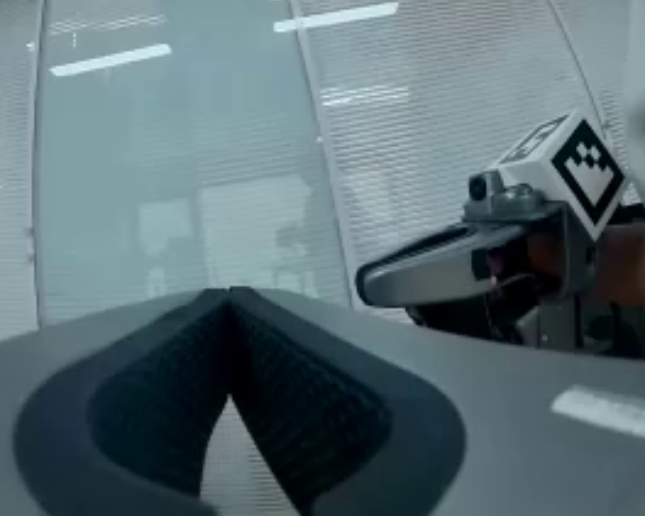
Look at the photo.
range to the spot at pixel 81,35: 107.7 cm.
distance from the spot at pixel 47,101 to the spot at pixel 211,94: 69.4 cm.
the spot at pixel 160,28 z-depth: 111.2 cm.
